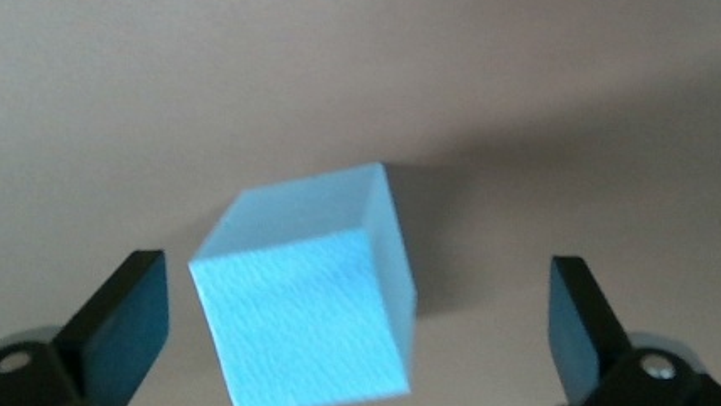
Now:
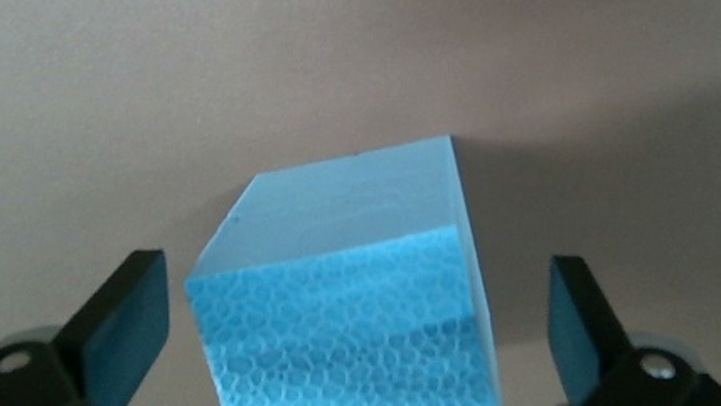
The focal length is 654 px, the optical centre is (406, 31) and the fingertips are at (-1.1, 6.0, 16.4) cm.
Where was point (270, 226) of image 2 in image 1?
[262, 223]
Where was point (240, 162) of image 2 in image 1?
[232, 177]
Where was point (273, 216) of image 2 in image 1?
[263, 218]
